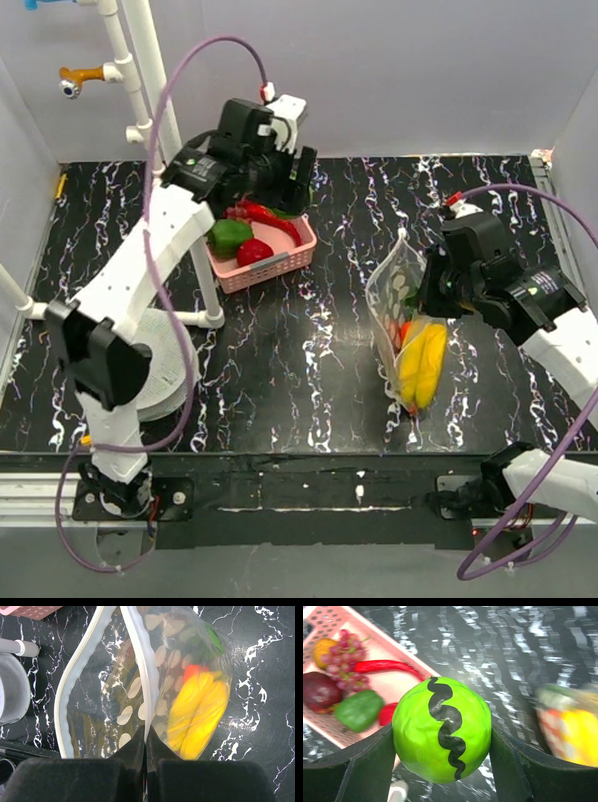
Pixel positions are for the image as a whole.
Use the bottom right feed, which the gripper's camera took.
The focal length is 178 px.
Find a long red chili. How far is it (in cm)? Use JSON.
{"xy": [385, 666], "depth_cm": 37.7}
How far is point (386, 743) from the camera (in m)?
0.11
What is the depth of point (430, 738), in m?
0.11
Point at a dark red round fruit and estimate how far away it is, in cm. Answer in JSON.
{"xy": [318, 690], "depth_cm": 32.2}
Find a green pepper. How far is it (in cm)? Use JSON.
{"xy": [359, 710], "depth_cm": 33.0}
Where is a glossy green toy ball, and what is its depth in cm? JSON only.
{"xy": [441, 728], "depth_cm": 10.8}
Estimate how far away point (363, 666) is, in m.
0.36
